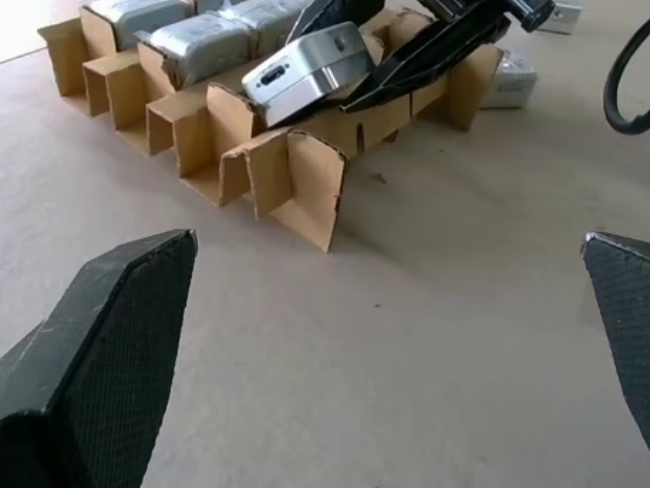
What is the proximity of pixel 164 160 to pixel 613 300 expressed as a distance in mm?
214

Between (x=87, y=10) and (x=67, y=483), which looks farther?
(x=87, y=10)

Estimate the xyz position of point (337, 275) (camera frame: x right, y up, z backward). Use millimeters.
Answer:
(5, -12, -222)

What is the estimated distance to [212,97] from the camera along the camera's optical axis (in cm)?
24.0

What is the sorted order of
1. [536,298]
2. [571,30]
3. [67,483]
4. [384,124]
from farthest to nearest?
[571,30] > [384,124] > [536,298] > [67,483]

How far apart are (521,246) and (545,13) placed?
3.90 inches

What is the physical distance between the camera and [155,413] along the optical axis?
0.083m

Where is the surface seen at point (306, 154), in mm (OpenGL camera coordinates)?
(-7, 36, -224)

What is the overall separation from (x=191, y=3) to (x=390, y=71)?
4.36 inches

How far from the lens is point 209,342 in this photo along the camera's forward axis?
7.60 inches

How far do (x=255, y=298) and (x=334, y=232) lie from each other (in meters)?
0.049

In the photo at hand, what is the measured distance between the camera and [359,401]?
7.28 inches

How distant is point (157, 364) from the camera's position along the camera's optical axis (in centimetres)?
8.4

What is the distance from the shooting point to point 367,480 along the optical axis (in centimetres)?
16.8

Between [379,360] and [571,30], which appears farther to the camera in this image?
[571,30]

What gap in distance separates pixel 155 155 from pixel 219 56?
5.5cm

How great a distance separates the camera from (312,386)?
0.186 metres

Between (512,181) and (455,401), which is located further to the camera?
(512,181)

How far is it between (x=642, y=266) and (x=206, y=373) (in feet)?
0.452

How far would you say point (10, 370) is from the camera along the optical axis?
0.064m

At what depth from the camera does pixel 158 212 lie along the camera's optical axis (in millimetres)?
233

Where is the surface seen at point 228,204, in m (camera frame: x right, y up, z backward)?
(-0.041, 0.017, -0.243)

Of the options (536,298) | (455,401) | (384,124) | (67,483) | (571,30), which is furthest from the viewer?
(571,30)
